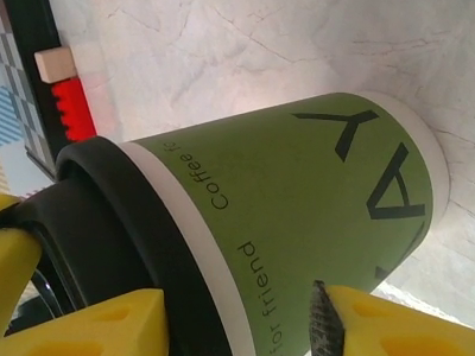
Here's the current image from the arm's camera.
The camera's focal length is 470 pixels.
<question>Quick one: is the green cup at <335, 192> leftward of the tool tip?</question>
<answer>no</answer>
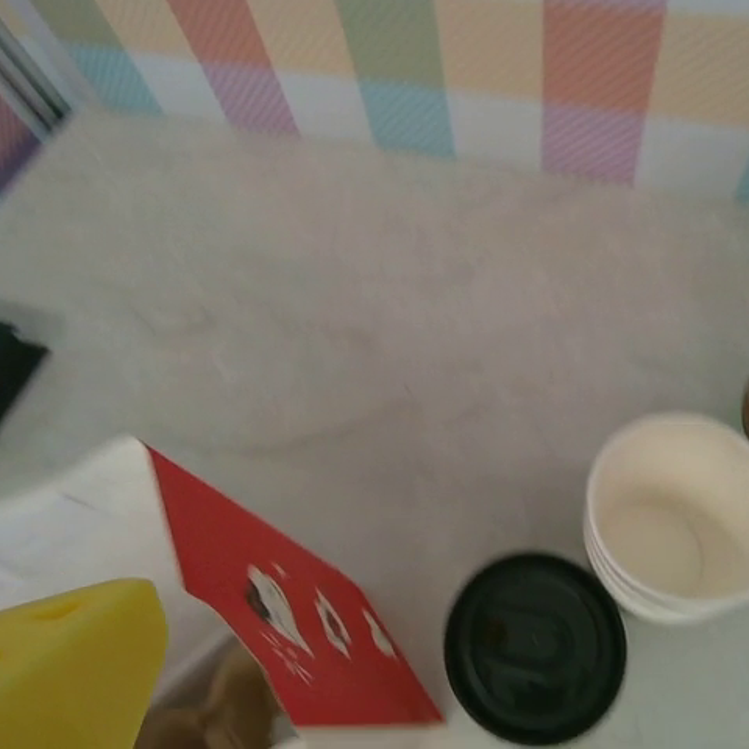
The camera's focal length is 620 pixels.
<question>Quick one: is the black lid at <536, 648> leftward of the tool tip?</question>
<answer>no</answer>
